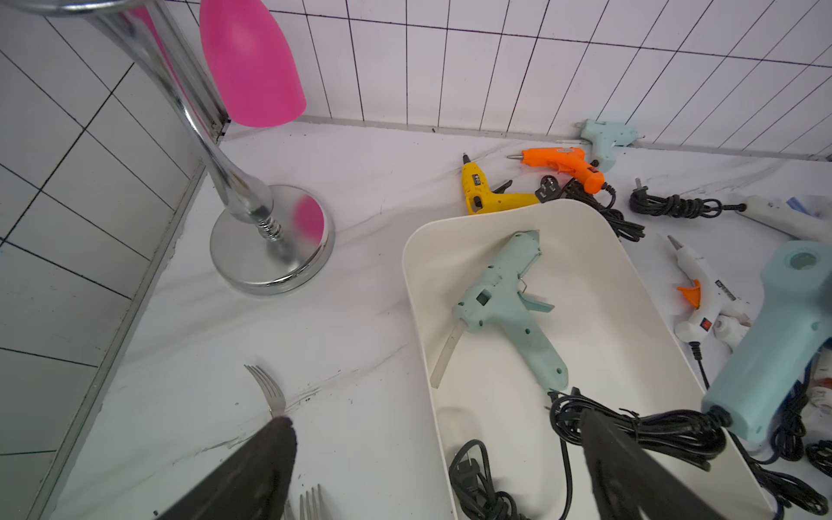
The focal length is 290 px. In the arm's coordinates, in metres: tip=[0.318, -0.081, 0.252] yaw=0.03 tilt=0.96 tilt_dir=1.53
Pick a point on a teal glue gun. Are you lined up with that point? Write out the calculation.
Teal glue gun: pixel (492, 300)
Where the gripper would land, going straight down: (404, 426)
Gap right in the picture ≈ 0.098 m
Gap up in the picture ≈ 0.122 m
Picture right, in the arm's axes = (cos(yaw), sin(yaw)) = (cos(0.03), sin(0.03)) = (1.000, 0.030)
Picture up, in the arm's axes = (-sin(yaw), cos(yaw)) = (-0.030, 1.000)
Move = gap right × picture right + gap up × picture up = 0.098 × (1.000, 0.030) + 0.122 × (-0.030, 1.000) = (0.094, 0.125) m
Target = tip + move = (0.318, -0.081) + (0.094, 0.125) = (0.412, 0.044) m
Length of the move = √(0.094² + 0.125²) = 0.156 m
Lined up (within 0.02 m)? 0.156 ≥ 0.02, so no
